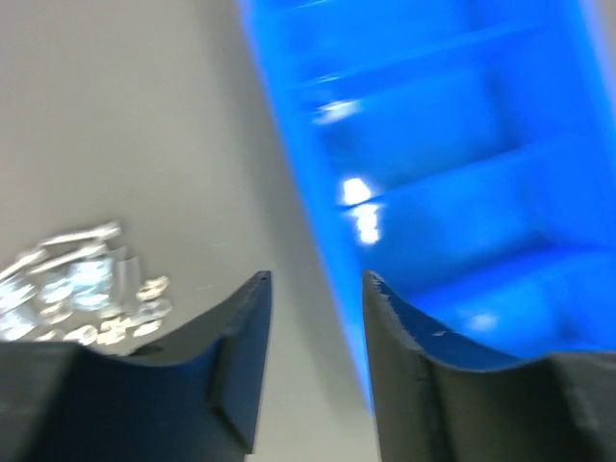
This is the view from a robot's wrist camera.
Operator: What distance separates the spot at pixel [47, 192] from the camera?
Options: 19.3 cm | 55.1 cm | 27.4 cm | 38.8 cm
Robot: 27.4 cm
Operator: How far away from the viewer does the spot at pixel [378, 23] sit?
Options: 20.1 cm | 42.9 cm | 29.4 cm | 62.6 cm
Robot: 29.4 cm
Operator: Estimate the camera's range to the spot at pixel [76, 20].
Options: 15.0 cm | 50.4 cm | 27.5 cm
Robot: 27.5 cm
Operator: depth from camera for the spot at pixel [398, 313]
Options: 14.9 cm | 22.6 cm | 9.8 cm
Robot: 9.8 cm
Operator: camera to the spot at pixel [416, 421] distance pls
Options: 4.1 cm | 6.4 cm
Robot: 6.4 cm
Operator: Say which is more distant from the camera: the spot at pixel [549, 309] or the spot at pixel [377, 334].
Options: the spot at pixel [377, 334] | the spot at pixel [549, 309]
Robot: the spot at pixel [549, 309]
